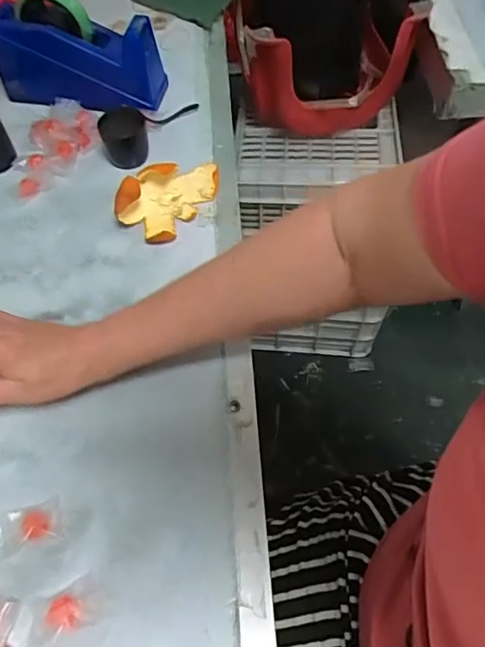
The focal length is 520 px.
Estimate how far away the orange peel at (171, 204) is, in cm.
54.9
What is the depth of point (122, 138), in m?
0.576
